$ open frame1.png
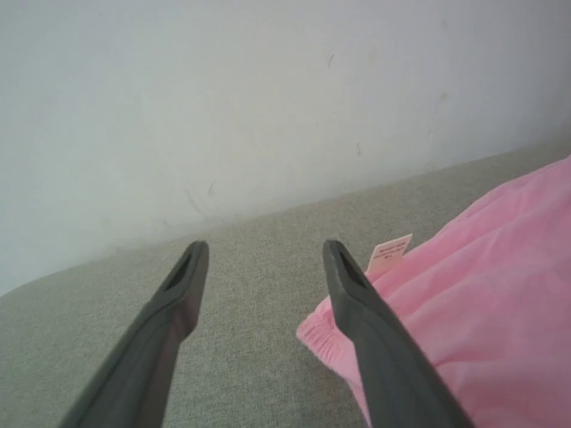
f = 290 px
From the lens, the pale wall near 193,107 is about 35 centimetres away.
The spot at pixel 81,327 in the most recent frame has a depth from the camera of 26 centimetres.
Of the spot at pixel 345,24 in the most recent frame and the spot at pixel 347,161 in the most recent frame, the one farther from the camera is the spot at pixel 347,161 in the most recent frame.
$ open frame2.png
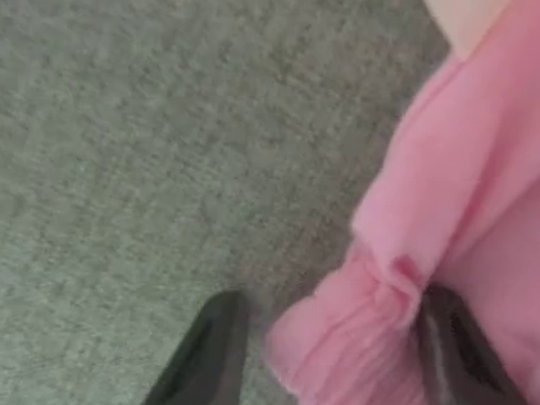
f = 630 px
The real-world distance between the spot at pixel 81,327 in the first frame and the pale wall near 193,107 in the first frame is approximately 26 centimetres.
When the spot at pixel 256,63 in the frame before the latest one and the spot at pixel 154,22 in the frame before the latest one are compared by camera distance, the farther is the spot at pixel 256,63 in the frame before the latest one.
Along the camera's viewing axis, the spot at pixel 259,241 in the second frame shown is 10 centimetres out.
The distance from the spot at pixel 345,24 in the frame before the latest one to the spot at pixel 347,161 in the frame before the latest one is 18 centimetres.
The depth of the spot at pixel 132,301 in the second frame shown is 11 centimetres.
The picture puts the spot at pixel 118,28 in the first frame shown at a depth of 28 centimetres.
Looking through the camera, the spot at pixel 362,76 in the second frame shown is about 9 centimetres away.
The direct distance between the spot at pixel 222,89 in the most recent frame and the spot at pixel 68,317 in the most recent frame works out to 5 centimetres.
